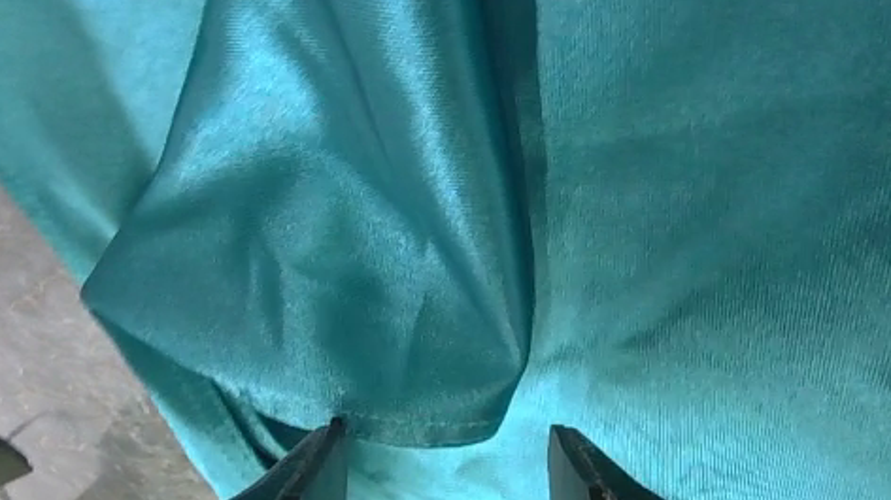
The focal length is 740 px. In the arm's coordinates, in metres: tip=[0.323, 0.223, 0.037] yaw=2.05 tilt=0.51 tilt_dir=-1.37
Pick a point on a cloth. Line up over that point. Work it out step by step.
Cloth: pixel (676, 172)
Spot straight below the gripper: (451, 436)
Error right in the image: about 0.030 m
Error up in the image: about 0.057 m
Image right, in the arm's axes = (cos(yaw), sin(yaw)) = (cos(2.05), sin(2.05)) = (-0.461, 0.887)
Image up, in the arm's axes = (-sin(yaw), cos(yaw)) = (-0.887, -0.461)
Move = error right * image right + error up * image up = 0.030 * (-0.461, 0.887) + 0.057 * (-0.887, -0.461) = (-0.064, 0.000) m
New position = tip + move = (0.323, 0.223) + (-0.064, 0.000) = (0.259, 0.223) m
Distance to move = sqrt((-0.064)^2 + 0.000^2) = 0.064 m
Lined up before the move (within 0.02 m)? 0.064 >= 0.02, so no
